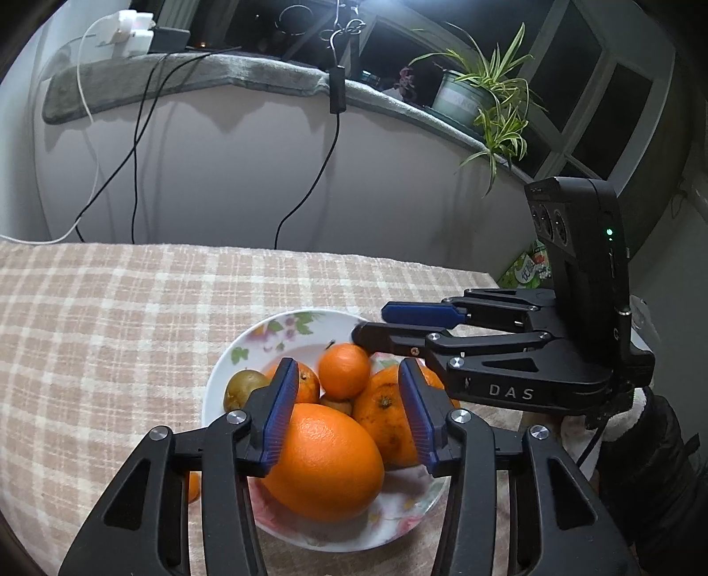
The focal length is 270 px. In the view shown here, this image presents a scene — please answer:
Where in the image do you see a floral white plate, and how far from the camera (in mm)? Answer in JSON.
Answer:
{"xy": [248, 350], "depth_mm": 176}

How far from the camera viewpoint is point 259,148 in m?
0.331

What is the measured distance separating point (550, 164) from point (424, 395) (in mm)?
2165

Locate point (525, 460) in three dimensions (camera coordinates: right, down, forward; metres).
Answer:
(0.051, 0.048, 0.055)

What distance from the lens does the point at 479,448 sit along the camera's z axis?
6.0 centimetres

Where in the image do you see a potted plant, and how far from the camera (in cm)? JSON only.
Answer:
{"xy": [478, 98], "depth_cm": 37.5}

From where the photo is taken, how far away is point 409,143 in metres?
0.388

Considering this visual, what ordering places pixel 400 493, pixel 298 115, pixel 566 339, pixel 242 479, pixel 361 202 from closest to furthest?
pixel 242 479 < pixel 566 339 < pixel 400 493 < pixel 298 115 < pixel 361 202

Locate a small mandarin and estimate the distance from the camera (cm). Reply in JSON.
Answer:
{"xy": [344, 371], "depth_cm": 16.2}

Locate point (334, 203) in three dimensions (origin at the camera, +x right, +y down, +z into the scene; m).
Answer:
(-0.025, -0.156, 0.447)

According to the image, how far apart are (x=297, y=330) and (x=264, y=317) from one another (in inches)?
1.83

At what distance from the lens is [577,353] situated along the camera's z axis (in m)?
0.089

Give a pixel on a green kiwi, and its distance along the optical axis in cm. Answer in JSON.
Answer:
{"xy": [241, 388], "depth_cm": 13.7}

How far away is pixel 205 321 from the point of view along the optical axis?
207mm

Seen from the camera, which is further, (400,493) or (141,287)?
(141,287)

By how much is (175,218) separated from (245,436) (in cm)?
41.9

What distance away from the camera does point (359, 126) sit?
0.347 m

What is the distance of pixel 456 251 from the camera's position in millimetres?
648

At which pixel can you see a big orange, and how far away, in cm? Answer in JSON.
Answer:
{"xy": [325, 457], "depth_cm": 11.3}

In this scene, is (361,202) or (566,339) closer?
(566,339)

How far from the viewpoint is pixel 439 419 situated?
76 millimetres
